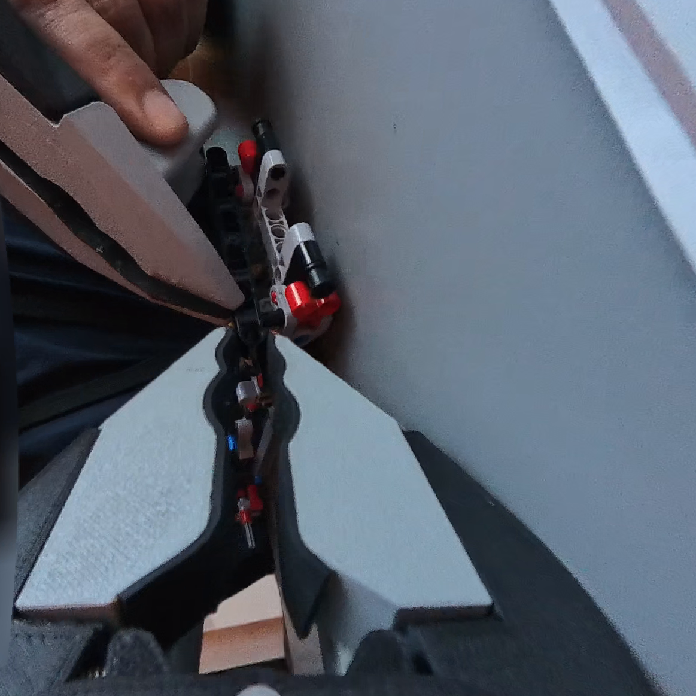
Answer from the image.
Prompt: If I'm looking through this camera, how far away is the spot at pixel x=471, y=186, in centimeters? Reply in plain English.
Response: Along the camera's viewing axis, the spot at pixel x=471, y=186 is 8.6 cm out.

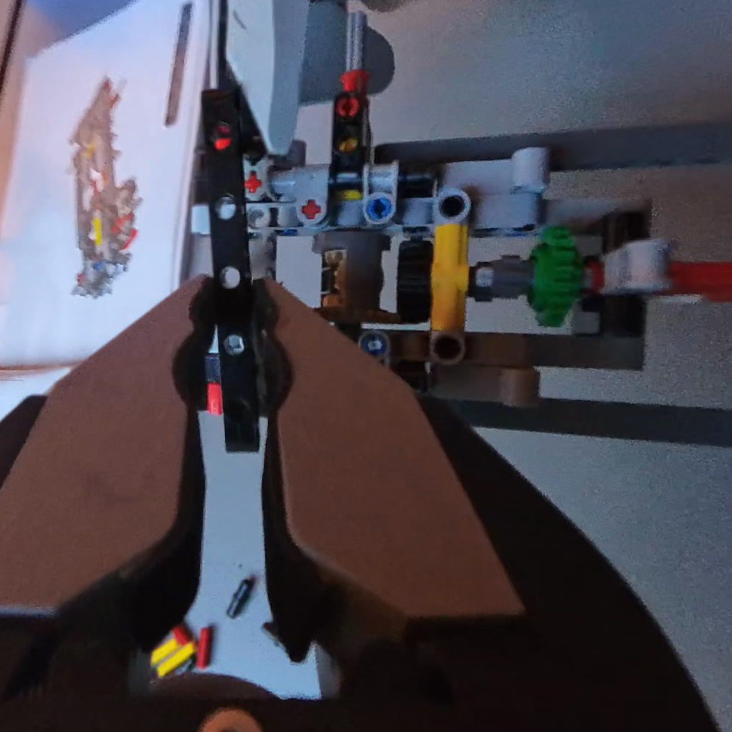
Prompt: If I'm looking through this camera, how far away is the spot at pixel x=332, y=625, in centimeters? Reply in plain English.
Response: Along the camera's viewing axis, the spot at pixel x=332, y=625 is 7.2 cm out.

